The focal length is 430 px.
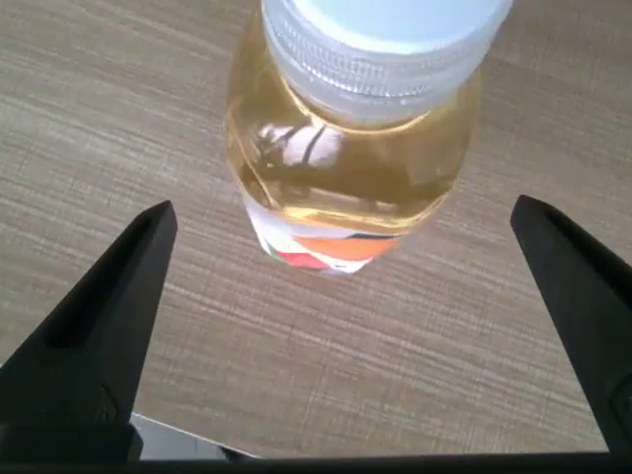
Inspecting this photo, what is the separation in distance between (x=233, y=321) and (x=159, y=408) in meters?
0.055

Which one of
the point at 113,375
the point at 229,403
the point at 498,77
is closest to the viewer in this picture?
the point at 113,375

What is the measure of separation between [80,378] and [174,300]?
0.523 feet

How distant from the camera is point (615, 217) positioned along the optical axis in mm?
242

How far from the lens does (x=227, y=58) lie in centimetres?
25.0

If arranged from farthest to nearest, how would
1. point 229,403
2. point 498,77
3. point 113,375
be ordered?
point 498,77 → point 229,403 → point 113,375

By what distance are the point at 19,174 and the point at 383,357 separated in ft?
0.723

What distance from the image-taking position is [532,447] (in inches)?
8.60

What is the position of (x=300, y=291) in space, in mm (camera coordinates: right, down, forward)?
(-8, 28, 226)

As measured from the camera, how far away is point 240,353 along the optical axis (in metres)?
0.219

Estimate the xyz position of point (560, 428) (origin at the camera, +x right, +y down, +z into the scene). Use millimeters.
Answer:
(125, 98, 222)

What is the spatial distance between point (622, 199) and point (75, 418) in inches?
11.04

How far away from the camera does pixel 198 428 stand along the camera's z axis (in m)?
0.211

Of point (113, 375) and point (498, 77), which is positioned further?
point (498, 77)

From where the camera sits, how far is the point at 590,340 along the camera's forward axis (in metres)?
0.090

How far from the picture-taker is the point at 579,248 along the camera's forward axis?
9.6 cm

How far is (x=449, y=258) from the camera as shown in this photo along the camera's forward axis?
233mm

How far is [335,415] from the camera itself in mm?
216

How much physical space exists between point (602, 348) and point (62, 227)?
0.788ft

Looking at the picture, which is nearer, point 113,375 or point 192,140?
point 113,375

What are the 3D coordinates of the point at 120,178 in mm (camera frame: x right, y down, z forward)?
(-107, -32, 233)
